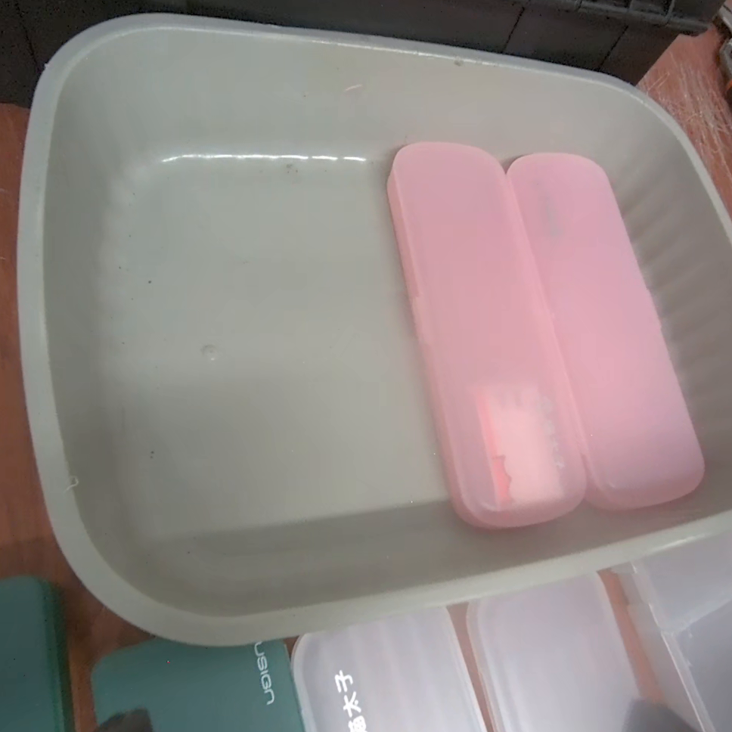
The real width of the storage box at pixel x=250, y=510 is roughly 255 millimeters.
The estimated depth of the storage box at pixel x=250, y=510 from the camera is 234 millimeters.
